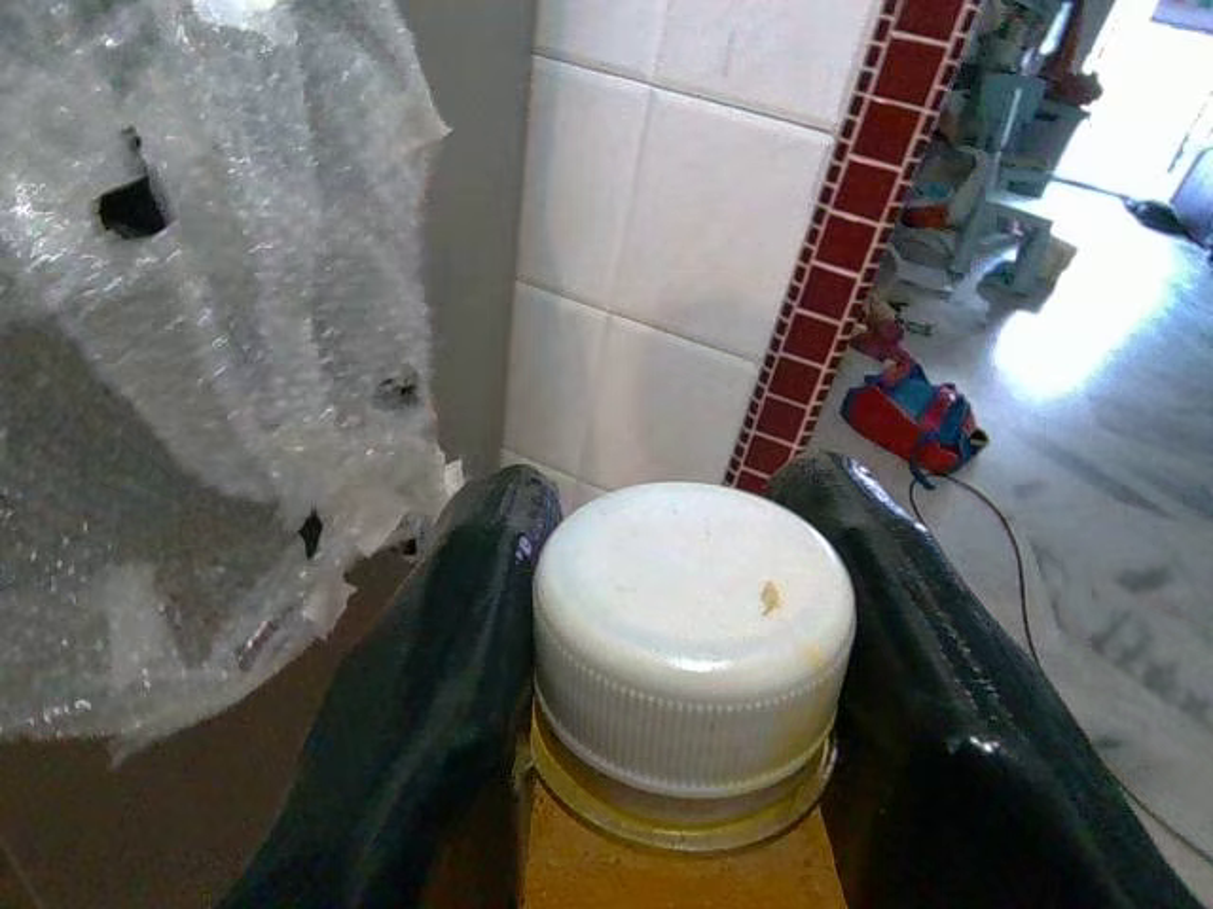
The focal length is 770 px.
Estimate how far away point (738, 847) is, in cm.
6.6
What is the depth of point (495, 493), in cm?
8.1
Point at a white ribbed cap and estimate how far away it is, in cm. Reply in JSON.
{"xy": [696, 606], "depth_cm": 6.4}
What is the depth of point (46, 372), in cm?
28.9
